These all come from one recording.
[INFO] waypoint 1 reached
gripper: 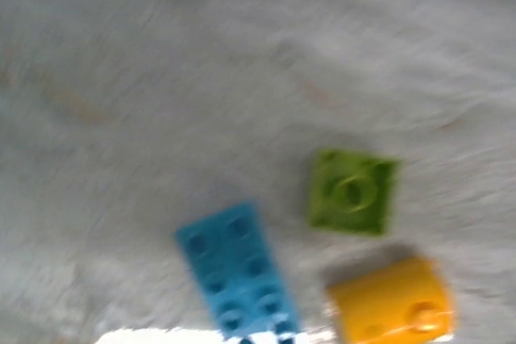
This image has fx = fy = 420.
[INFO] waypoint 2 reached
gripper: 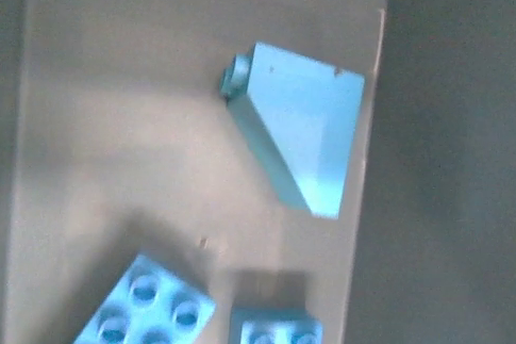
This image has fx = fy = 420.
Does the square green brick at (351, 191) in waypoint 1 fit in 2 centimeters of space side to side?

no

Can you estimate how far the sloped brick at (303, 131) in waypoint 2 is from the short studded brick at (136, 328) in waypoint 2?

8.4 centimeters

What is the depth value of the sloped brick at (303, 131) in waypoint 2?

13.4 centimeters

